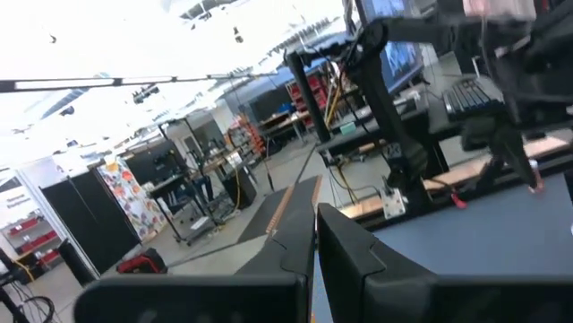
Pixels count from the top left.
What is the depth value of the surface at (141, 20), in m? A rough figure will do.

Approx. 3.47 m

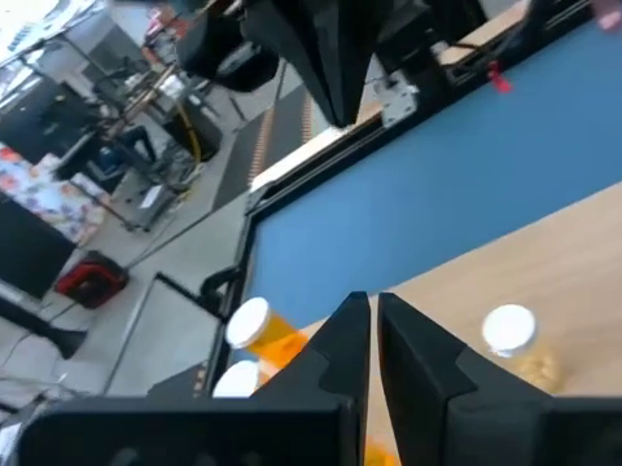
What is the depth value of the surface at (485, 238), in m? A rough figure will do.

Approx. 0.39 m

